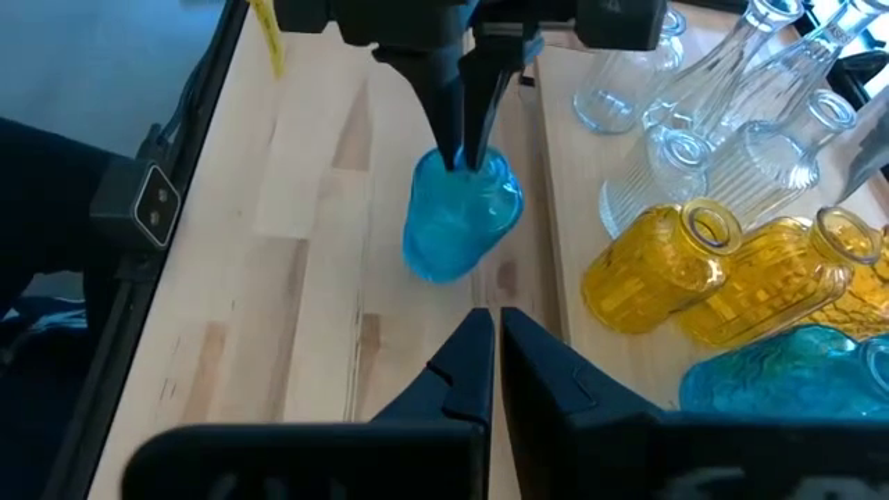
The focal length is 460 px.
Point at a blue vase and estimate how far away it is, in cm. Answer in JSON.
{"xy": [467, 203], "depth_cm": 26.3}
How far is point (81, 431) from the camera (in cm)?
25.8
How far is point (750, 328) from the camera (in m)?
0.282
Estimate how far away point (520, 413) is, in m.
0.081
